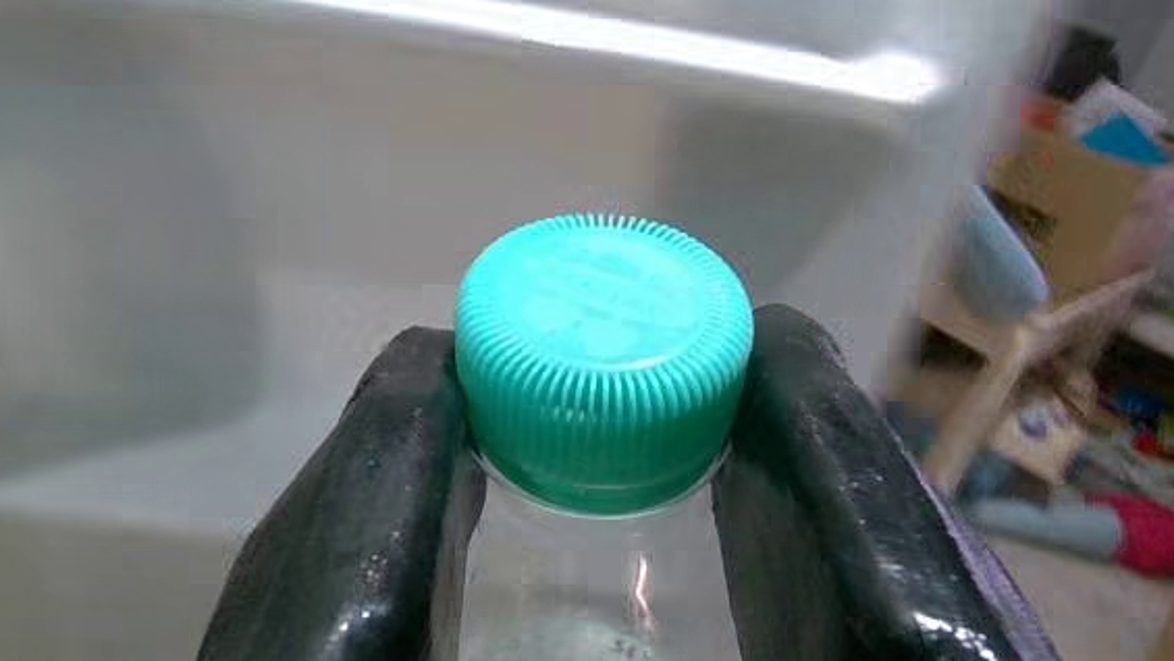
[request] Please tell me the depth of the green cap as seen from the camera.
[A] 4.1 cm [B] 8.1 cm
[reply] B
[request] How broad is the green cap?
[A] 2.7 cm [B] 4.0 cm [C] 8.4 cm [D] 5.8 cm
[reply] A
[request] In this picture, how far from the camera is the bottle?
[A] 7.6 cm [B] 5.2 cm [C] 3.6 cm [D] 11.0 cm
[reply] A
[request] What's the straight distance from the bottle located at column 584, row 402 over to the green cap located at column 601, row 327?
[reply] 0.8 cm
